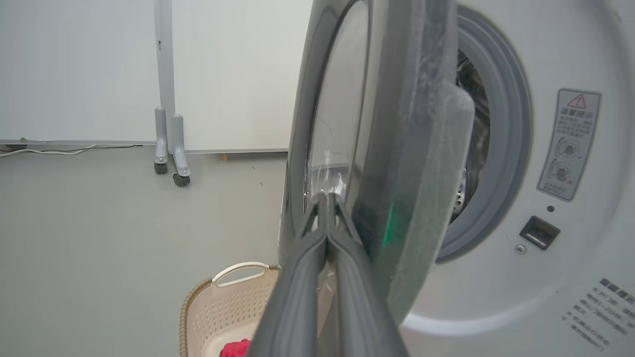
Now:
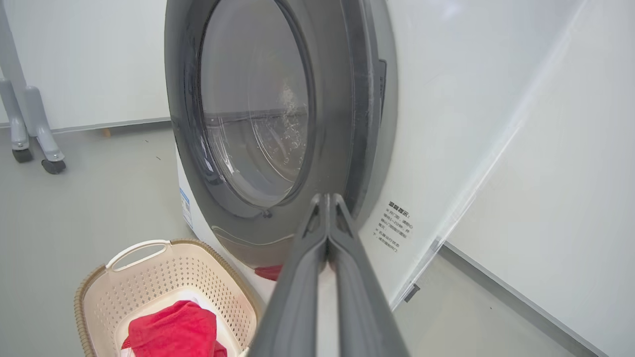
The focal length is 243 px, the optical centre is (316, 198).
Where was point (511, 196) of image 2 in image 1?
out of view
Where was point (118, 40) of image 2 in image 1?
[250, 84]
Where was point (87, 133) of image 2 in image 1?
[209, 157]
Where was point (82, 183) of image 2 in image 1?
[200, 198]
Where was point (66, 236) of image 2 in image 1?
[180, 242]
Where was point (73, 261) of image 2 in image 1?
[181, 265]
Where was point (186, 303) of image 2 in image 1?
hidden
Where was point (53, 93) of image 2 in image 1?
[194, 122]
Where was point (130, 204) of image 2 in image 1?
[233, 222]
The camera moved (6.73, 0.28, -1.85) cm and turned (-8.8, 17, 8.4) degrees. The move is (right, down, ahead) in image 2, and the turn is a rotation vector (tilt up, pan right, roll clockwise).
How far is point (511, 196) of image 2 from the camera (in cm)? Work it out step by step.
Same point in image 1: out of view, so can't triangulate
Depth by eye ≈ 62.2 cm
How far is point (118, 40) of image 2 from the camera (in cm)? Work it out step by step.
Same point in image 1: (250, 84)
Lens distortion: too large to triangulate
Depth by eye ≈ 79.7 cm
